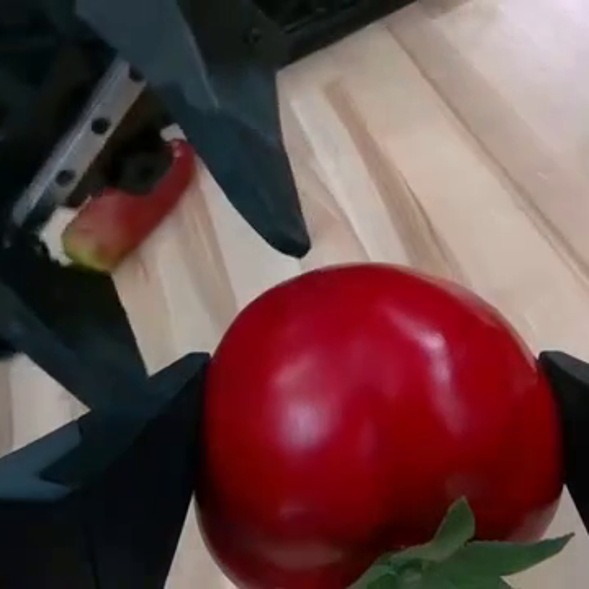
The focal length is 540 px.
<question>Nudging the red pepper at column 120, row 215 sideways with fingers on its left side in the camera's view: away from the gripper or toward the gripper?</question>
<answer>toward the gripper</answer>
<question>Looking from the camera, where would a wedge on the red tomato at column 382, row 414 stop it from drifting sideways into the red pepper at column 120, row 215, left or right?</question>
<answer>left</answer>
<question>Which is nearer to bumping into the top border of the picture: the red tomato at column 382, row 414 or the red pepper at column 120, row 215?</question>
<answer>the red pepper</answer>
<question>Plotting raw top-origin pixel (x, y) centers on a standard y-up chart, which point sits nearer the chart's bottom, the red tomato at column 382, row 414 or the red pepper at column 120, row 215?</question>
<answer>the red pepper</answer>
